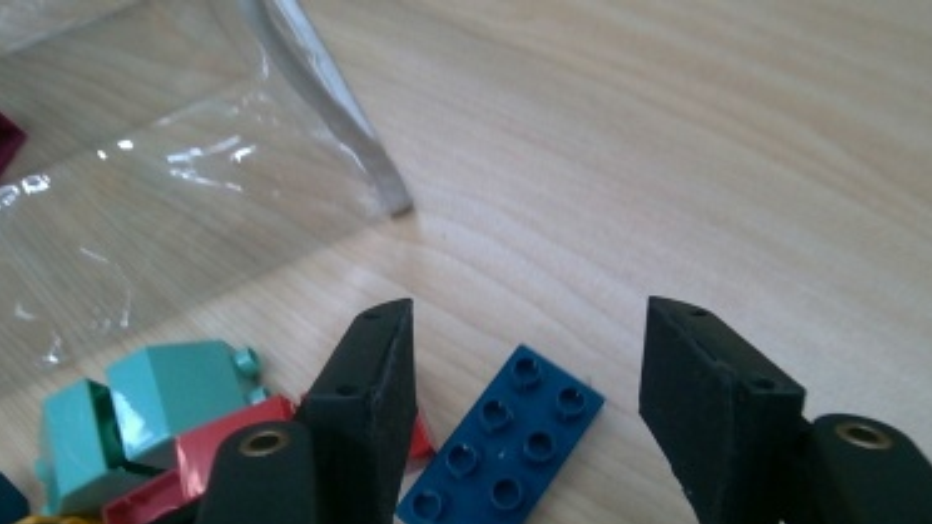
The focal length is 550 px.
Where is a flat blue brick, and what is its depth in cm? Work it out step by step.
Pixel: (502, 460)
Opposite edges: (454, 429), (543, 493)
Size in the image = sqrt((543 - 454)^2 + (493 - 429)^2) = 110 px
Physical size ≈ 3.2 cm
Depth = focal length * physical size / size in the image = 550 * 3.2 / 110 = 16.0 cm
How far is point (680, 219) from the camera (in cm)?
19.6
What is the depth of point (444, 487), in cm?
15.6
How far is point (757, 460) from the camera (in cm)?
7.1
